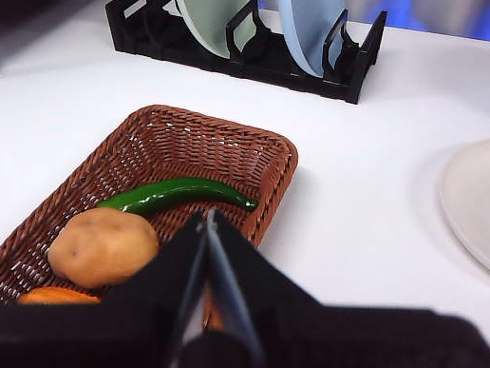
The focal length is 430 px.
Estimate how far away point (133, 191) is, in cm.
42.1
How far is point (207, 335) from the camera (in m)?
0.08
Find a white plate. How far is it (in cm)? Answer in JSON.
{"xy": [473, 175], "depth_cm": 46.2}
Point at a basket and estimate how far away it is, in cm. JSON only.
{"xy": [163, 142], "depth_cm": 50.1}
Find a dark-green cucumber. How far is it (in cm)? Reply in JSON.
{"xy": [148, 199], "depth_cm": 41.8}
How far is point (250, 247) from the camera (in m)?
0.10
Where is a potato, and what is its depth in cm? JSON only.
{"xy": [106, 243], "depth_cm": 34.4}
